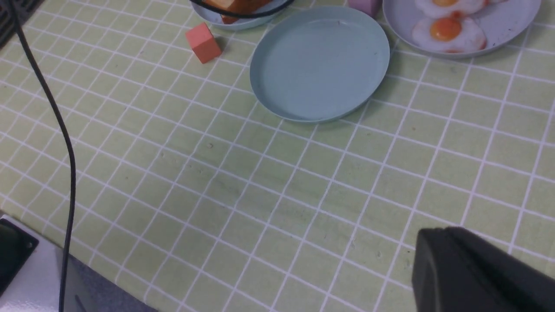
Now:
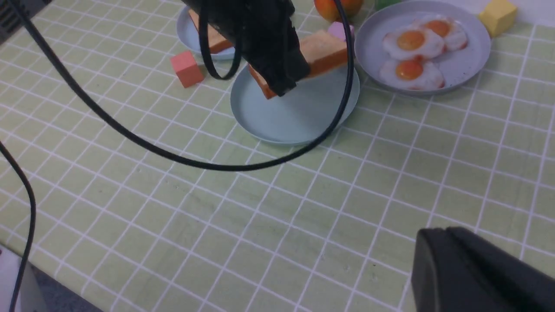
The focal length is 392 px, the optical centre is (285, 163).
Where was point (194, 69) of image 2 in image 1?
[211, 42]
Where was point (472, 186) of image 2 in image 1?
[518, 161]
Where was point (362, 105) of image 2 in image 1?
[393, 72]
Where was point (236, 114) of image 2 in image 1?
[256, 90]
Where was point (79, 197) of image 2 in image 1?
[106, 185]
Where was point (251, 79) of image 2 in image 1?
[271, 50]
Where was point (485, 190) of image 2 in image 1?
[533, 165]
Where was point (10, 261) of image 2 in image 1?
[48, 251]
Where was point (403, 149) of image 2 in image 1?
[440, 122]
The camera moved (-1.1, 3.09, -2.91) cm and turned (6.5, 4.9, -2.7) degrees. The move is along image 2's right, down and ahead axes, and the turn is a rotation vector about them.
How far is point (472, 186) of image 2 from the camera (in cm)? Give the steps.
Match in image 1: (518, 161)
Lens distortion: small
Without the rotation = (518, 161) rotated by (-6.5, -4.9, 2.7) degrees = (475, 215)
Disparity in y = 215 - 186 = 29 px
Pixels from centre = 215 - 163 = 52 px
Depth = (focal length · move down - pixels from centre · move ahead) / disparity = (392 · 3.09 - 52 · (-2.91)) / 29 = (1211.28 - (-151.32)) / 29 = 1362.6 / 29 = 47.0 cm
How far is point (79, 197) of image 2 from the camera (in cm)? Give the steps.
Match in image 1: (106, 185)
Lens distortion: small
Without the rotation = (106, 185) rotated by (-6.5, -4.9, 2.7) degrees = (59, 222)
Disparity in y = 222 - 197 = 25 px
Pixels from centre = 222 - 163 = 59 px
Depth = (focal length · move down - pixels from centre · move ahead) / disparity = (392 · 3.09 - 59 · (-2.91)) / 25 = (1211.28 - (-171.69)) / 25 = 1382.97 / 25 = 55.3 cm
